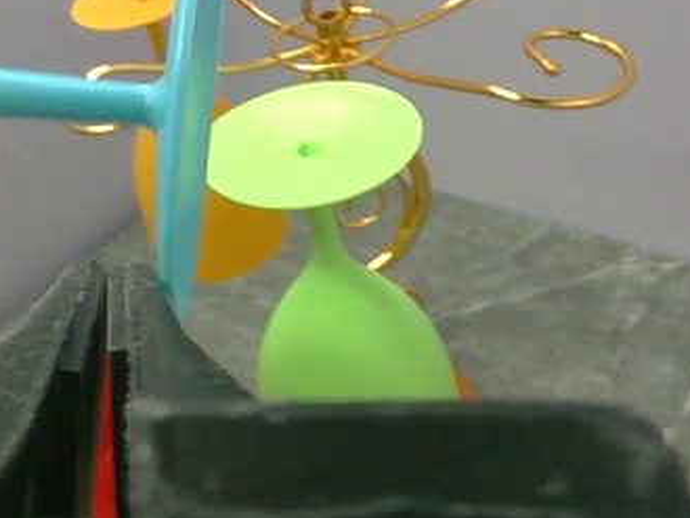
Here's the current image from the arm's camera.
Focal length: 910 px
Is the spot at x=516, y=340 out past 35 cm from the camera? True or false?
true
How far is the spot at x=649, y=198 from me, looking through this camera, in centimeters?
I'd estimate 74.6 cm.
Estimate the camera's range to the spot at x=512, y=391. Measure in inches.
The depth is 26.3 in.
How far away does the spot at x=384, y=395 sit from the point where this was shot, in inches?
13.7 in.
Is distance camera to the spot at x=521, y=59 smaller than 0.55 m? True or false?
false
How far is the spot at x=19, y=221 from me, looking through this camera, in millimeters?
Its depth is about 808 mm.
